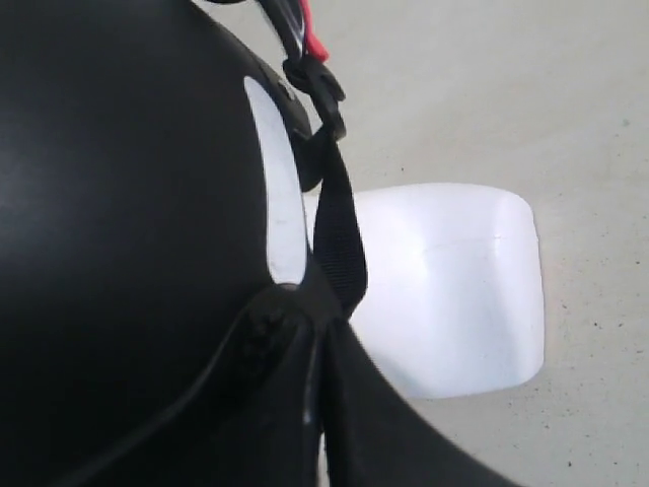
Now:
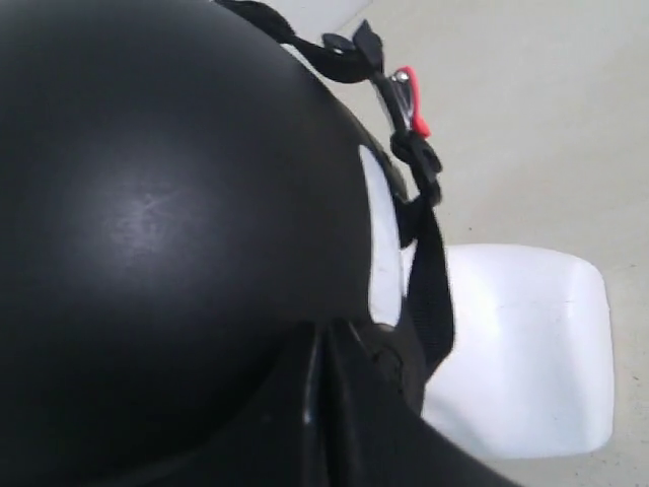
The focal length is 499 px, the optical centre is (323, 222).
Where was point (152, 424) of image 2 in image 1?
out of view
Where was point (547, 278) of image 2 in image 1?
[474, 215]
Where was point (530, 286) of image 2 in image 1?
[458, 225]
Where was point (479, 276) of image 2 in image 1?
[406, 219]
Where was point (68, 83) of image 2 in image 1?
out of view
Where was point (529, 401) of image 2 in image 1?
[460, 340]
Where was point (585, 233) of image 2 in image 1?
[514, 165]
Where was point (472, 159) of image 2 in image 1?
[401, 95]
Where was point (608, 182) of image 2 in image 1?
[536, 109]
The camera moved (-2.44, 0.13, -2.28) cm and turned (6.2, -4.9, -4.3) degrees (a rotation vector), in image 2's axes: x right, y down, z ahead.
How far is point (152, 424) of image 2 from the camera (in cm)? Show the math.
Same point in image 1: out of view, so can't triangulate
Depth by eye ≈ 9.8 cm
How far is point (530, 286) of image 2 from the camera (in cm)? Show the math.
Same point in image 1: (458, 225)
Lens distortion: small
With the camera's turn undone = (458, 225) rotated by (-6.2, 4.9, 4.3) degrees = (504, 292)
Disparity in x = 504 − 530 = -26 px
Pixels from centre = 504 − 323 = 181 px
Depth = (focal length × move right − pixels from centre × move ahead) ÷ disparity = (499 × (-2.44) − 181 × (-2.28)) ÷ (-26) = (-1217.56 − (-412.68)) ÷ (-26) = -804.88 ÷ (-26) = 31.0 cm
